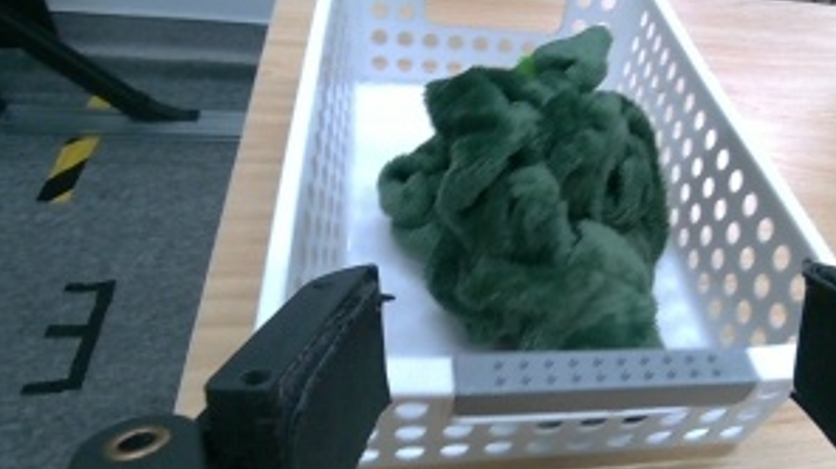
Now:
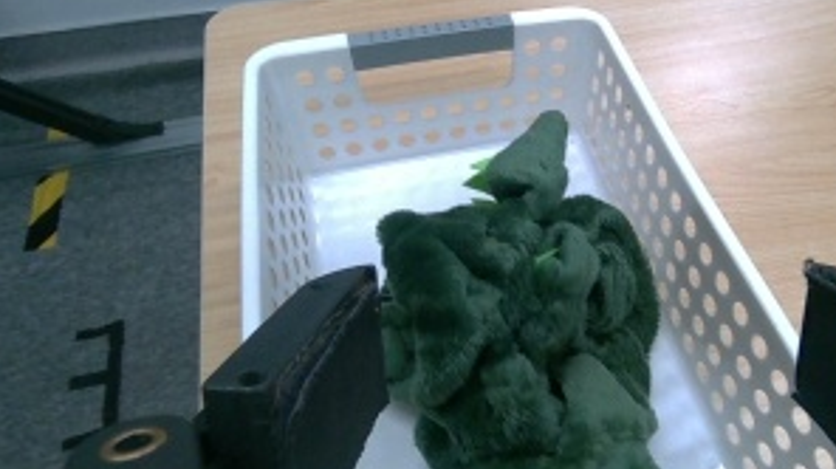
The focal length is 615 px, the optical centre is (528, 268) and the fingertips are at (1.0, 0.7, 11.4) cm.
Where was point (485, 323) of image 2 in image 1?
[522, 129]
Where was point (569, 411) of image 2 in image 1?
[581, 240]
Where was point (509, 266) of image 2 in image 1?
[549, 99]
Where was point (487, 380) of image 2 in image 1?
[513, 181]
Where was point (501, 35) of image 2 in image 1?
out of view
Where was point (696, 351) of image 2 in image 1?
[700, 265]
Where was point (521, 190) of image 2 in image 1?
[565, 65]
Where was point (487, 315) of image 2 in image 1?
[524, 123]
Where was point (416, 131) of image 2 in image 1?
[464, 59]
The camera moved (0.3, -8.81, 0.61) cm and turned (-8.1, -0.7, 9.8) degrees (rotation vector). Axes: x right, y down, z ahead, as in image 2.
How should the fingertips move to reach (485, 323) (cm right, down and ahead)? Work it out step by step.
Same point in image 1: (522, 129)
Lens distortion: small
Without the rotation = (522, 129) rotated by (8.1, 0.7, -9.8) degrees = (497, 37)
Shift in y = 37 − 323 = -286 px
Pixels from centre = 37 − 268 = -231 px
Depth = (focal length × move down − pixels from centre × move ahead) ÷ shift = (615 × (-8.81) − (-231) × 0.61) ÷ (-286) = (-5418.15 − (-140.91)) ÷ (-286) = -5277.24 ÷ (-286) = 18.5 cm
Right of the camera = (x − centre x) × depth ÷ focal length = (485 − 528) × 18.5 ÷ 615 = -1.3 cm
Down from the camera = (y − centre y) × depth ÷ focal length = (323 − 268) × 18.5 ÷ 615 = 1.7 cm
From the fingertips = (right, down, depth) − fingertips = (-1.3, 1.7, 18.5) − (1.0, 0.7, 11.4) = (-2.3, 1.0, 7.1) cm
Is that point where the fingertips would close? no
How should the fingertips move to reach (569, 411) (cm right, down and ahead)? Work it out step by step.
Same point in image 1: (581, 240)
Lens distortion: small
Without the rotation = (581, 240) rotated by (8.1, 0.7, -9.8) degrees = (576, 143)
Shift in y = 143 − 411 = -268 px
Pixels from centre = 143 − 268 = -125 px
Depth = (focal length × move down − pixels from centre × move ahead) ÷ shift = (615 × (-8.81) − (-125) × 0.61) ÷ (-268) = (-5418.15 − (-76.25)) ÷ (-268) = -5341.9 ÷ (-268) = 19.9 cm
Right of the camera = (x − centre x) × depth ÷ focal length = (569 − 528) × 19.9 ÷ 615 = 1.3 cm
Down from the camera = (y − centre y) × depth ÷ focal length = (411 − 268) × 19.9 ÷ 615 = 4.6 cm
From the fingertips = (right, down, depth) − fingertips = (1.3, 4.6, 19.9) − (1.0, 0.7, 11.4) = (0.3, 3.9, 8.5) cm
Is that point where the fingertips would close? no
